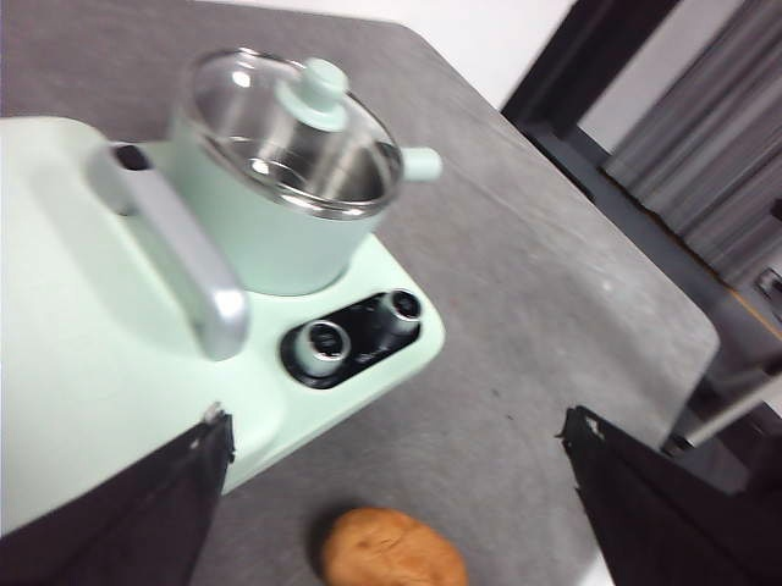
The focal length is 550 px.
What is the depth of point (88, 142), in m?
0.36
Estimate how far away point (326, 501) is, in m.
0.38
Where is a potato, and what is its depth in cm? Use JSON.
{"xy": [394, 551], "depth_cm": 34.5}
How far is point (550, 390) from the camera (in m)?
0.57
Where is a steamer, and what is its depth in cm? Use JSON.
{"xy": [287, 208], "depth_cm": 32.9}
